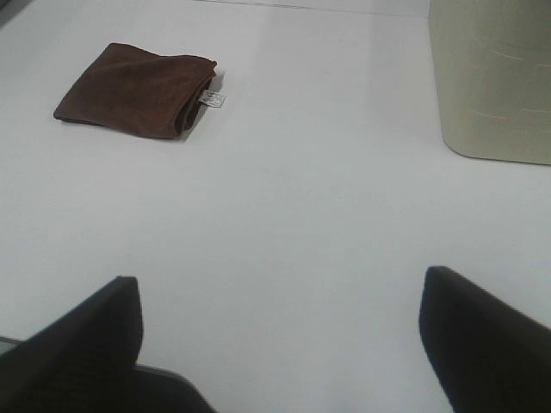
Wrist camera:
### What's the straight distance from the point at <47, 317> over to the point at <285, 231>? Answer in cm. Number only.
22.0

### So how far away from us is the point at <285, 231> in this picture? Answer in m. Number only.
0.421

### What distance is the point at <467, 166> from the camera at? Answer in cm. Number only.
47.3

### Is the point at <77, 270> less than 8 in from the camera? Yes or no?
no

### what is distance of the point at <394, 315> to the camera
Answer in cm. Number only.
36.5

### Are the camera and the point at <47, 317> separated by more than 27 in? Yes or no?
no

